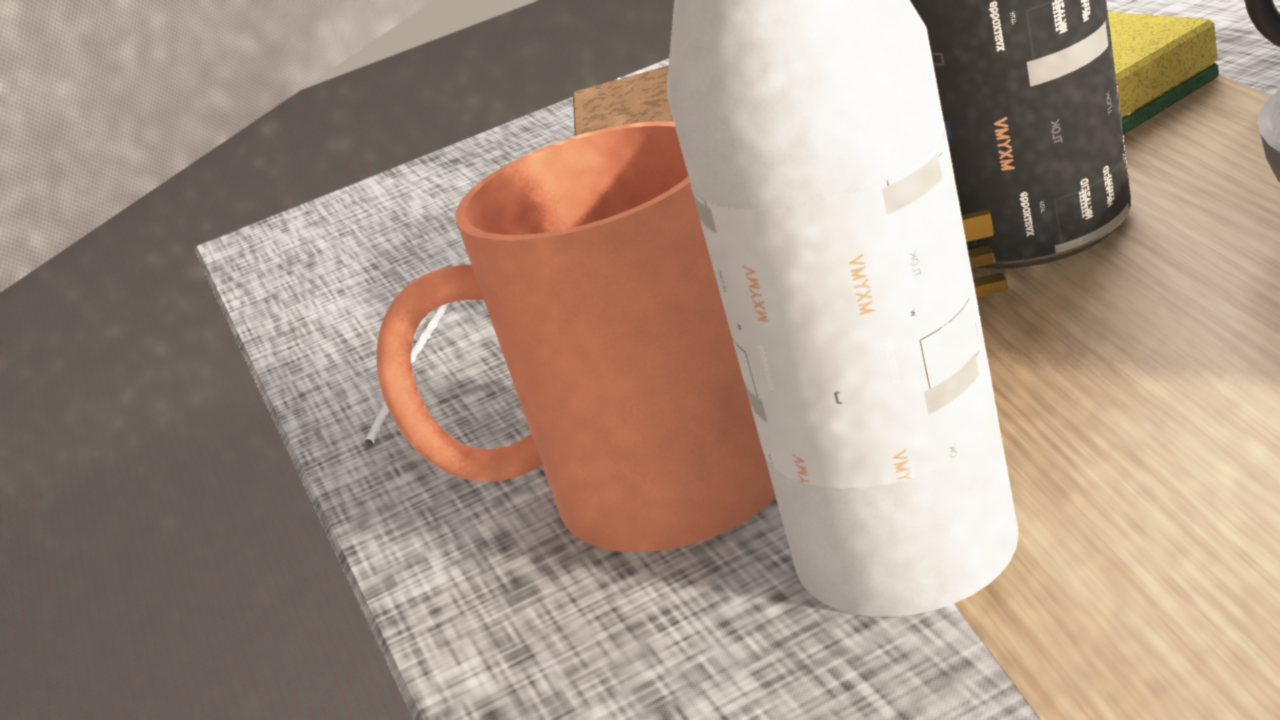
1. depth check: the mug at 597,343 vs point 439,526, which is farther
point 439,526
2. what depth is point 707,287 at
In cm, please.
39.9 centimeters
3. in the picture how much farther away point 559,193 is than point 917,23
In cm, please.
12.6 centimeters
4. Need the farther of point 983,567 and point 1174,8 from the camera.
point 1174,8
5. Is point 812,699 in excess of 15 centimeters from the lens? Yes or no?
yes
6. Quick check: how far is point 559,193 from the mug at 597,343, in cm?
7.3 centimeters
